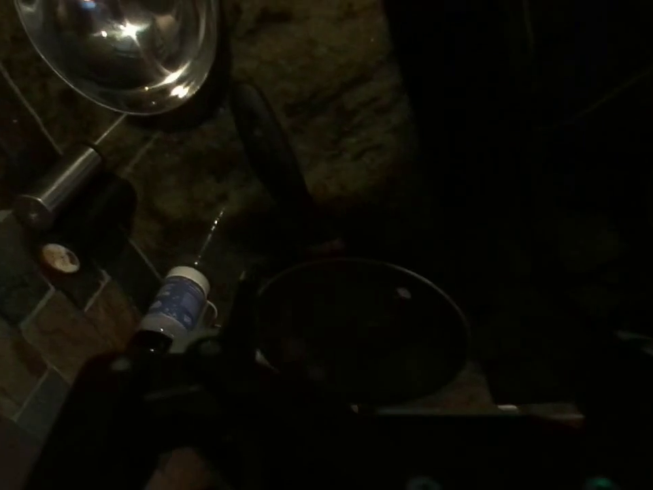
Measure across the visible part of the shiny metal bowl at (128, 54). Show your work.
True span ≈ 11.1 cm
Opposite edges: (43, 58), (213, 58)
Apparent span = 213 − 43 = 170 px
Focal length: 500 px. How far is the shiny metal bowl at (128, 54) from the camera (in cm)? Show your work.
Distance = focal length × true span ÷ apparent span = 500 × 11.1 ÷ 170 = 32.6 cm
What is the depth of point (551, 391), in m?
0.517
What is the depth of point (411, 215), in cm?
41.0
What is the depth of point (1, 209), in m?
0.360
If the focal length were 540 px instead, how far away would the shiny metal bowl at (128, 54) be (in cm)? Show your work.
Distance = focal length × true span ÷ apparent span = 540 × 11.1 ÷ 170 = 35.3 cm
